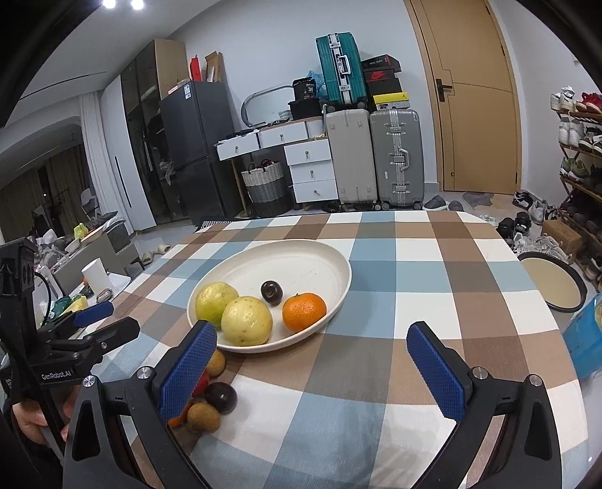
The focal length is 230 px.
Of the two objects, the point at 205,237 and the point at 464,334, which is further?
the point at 205,237

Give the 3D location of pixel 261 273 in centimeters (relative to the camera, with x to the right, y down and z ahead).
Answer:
(-7.0, 1.8, 31.3)

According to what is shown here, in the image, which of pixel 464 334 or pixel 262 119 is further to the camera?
pixel 262 119

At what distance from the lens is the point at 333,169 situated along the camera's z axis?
5.091 feet

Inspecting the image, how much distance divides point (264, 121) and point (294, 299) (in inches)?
82.62

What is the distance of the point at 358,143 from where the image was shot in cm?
139.4

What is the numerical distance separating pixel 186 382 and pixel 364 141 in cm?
160.3

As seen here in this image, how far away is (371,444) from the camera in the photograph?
11.2 cm

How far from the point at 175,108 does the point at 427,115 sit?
7.142 ft

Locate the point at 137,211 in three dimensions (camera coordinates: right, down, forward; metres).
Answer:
(-2.259, -0.627, 2.290)

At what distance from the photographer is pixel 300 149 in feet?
4.969

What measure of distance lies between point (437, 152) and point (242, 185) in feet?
5.686

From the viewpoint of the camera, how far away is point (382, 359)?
0.172 meters

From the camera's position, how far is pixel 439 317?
0.631ft

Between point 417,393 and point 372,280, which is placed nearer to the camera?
point 417,393

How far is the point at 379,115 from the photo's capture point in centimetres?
124.0

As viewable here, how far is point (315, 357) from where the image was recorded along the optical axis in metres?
0.188

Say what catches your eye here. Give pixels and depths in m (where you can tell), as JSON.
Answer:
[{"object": "dark plum", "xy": [272, 292], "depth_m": 0.245}, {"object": "cream plate", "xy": [320, 260], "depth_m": 0.305}, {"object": "blue container", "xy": [585, 339]}, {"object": "round tray", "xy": [553, 280]}, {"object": "orange", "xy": [304, 311], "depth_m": 0.188}]
